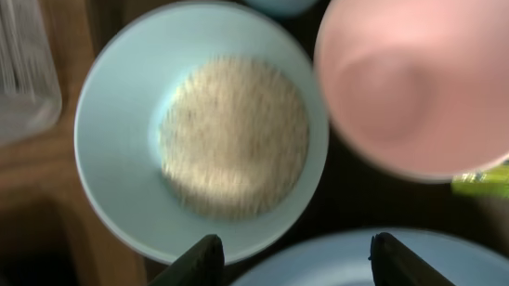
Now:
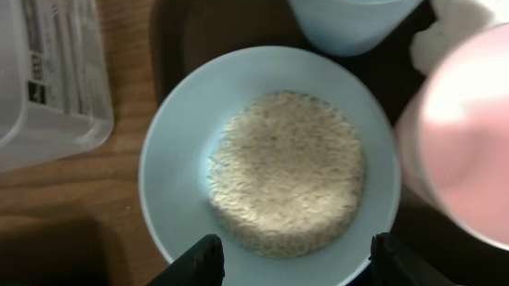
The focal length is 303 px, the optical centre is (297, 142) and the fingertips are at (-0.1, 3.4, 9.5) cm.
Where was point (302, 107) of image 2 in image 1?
[242, 69]
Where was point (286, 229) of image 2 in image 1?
[234, 193]
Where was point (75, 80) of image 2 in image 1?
[9, 57]
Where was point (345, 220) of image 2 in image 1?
[291, 179]
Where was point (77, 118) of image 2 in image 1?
[17, 99]
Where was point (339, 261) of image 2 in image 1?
[281, 216]
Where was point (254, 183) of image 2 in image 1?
[200, 149]
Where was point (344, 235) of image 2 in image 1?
[290, 193]
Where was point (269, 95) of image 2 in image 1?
[211, 60]
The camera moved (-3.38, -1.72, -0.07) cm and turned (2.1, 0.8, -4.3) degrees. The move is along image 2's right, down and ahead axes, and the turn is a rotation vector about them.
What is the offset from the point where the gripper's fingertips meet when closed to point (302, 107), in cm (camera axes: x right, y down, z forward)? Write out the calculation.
In image 1: (242, 69)
Lens distortion: small
Corrected for the turn = (242, 69) rotated by (-2.1, -0.8, 4.3) degrees = (243, 76)
Parallax in x = 243 − 302 = -59 px
Pixels from centre = 243 − 297 = -54 px
Depth = (focal length × move right − pixels from centre × move ahead) ÷ parallax = (303 × (-3.38) − (-54) × (-0.07)) ÷ (-59) = (-1024.14 − 3.78) ÷ (-59) = -1027.92 ÷ (-59) = 17.4 cm
Right of the camera = (x − centre x) × depth ÷ focal length = (302 − 297) × 17.4 ÷ 303 = 0.3 cm
Down from the camera = (y − centre y) × depth ÷ focal length = (107 − 142) × 17.4 ÷ 303 = -2.0 cm
Offset = (right, down, depth) − fingertips = (0.3, -2.0, 17.4) − (-0.1, 3.4, 9.5) = (0.4, -5.4, 7.9) cm
Between the fingers? no
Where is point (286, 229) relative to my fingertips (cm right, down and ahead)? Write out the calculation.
In image 1: (234, 193)
Lens distortion: small
Corrected for the turn = (234, 193) rotated by (-2.1, -0.8, 4.3) degrees = (225, 200)
Parallax in x = 225 − 286 = -61 px
Pixels from centre = 225 − 297 = -72 px
Depth = (focal length × move right − pixels from centre × move ahead) ÷ parallax = (303 × (-3.38) − (-72) × (-0.07)) ÷ (-61) = (-1024.14 − 5.04) ÷ (-61) = -1029.18 ÷ (-61) = 16.9 cm
Right of the camera = (x − centre x) × depth ÷ focal length = (286 − 297) × 16.9 ÷ 303 = -0.6 cm
Down from the camera = (y − centre y) × depth ÷ focal length = (229 − 142) × 16.9 ÷ 303 = 4.9 cm
Offset = (right, down, depth) − fingertips = (-0.6, 4.9, 16.9) − (-0.1, 3.4, 9.5) = (-0.5, 1.5, 7.4) cm
Between the fingers? no
